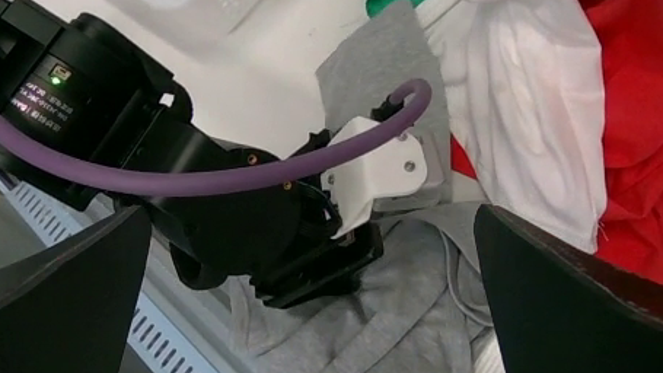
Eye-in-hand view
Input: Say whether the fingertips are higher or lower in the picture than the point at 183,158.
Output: Lower
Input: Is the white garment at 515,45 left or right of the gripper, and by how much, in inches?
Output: Right by 5.7 in
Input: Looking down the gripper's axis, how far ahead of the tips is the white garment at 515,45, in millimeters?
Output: Around 237 mm
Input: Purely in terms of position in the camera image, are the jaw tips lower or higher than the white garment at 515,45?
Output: Lower
